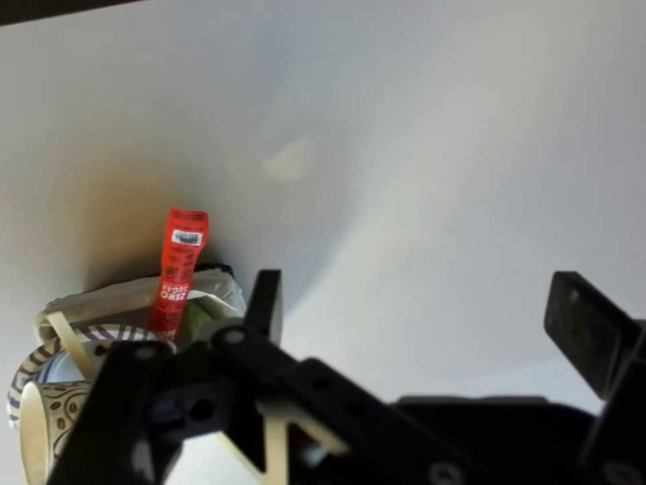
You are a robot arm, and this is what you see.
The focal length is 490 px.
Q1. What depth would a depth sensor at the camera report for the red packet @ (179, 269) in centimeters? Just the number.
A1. 40.9

